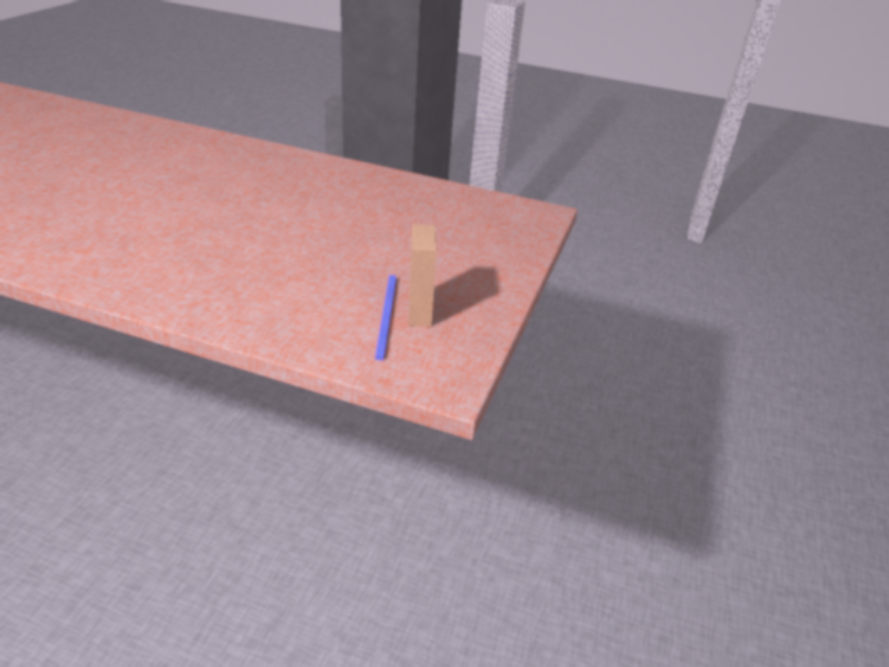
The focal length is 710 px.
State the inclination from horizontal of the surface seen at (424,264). Approx. 90°
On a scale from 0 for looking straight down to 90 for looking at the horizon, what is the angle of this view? Approx. 53°
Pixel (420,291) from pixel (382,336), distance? Approx. 8.0 cm
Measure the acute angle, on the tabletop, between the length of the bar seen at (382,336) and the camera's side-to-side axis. Approx. 88°
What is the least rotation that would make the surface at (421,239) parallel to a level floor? Approx. 0°
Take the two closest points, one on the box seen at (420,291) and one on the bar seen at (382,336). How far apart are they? Approx. 2.3 cm
